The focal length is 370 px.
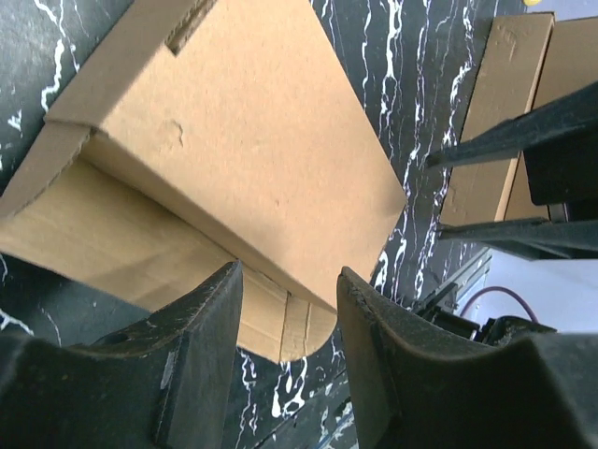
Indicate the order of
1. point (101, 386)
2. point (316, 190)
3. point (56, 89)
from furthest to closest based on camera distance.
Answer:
point (316, 190), point (56, 89), point (101, 386)

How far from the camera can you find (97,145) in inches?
4.21

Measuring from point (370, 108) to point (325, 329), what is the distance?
0.560ft

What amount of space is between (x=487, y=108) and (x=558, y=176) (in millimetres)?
258

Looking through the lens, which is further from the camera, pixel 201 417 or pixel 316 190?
pixel 316 190

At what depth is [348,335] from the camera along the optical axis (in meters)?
0.12

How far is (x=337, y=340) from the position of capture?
1.096ft

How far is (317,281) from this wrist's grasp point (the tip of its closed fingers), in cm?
4.3

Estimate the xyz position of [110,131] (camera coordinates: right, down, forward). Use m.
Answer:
(-0.049, -0.026, 0.098)

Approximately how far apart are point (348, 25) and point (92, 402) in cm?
25.9

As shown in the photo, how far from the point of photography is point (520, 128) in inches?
7.53

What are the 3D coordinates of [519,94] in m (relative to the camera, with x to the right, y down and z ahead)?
(0.263, -0.153, 0.418)

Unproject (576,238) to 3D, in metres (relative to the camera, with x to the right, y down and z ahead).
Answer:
(0.143, 0.006, 0.181)

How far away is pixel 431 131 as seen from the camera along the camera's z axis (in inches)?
15.00

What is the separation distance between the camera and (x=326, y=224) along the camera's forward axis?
0.603ft

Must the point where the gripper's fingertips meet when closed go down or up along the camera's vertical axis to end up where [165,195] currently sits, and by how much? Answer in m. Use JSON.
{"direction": "up", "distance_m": 0.030}

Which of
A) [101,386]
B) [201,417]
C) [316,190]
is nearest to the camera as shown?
[101,386]

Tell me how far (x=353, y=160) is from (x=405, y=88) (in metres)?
0.17

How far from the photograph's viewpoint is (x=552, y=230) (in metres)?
0.19

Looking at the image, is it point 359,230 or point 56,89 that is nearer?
point 56,89

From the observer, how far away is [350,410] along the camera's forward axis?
39.5cm

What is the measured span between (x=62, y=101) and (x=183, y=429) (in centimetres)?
11.4

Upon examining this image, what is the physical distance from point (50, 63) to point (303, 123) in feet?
0.31

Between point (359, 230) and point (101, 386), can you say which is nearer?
point (101, 386)

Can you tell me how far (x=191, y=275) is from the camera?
0.568ft

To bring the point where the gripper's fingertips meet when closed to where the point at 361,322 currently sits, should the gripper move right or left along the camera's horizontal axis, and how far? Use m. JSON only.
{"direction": "right", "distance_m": 0.020}

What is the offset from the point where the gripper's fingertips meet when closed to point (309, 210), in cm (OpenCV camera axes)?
(1.0, -2.6, 2.2)
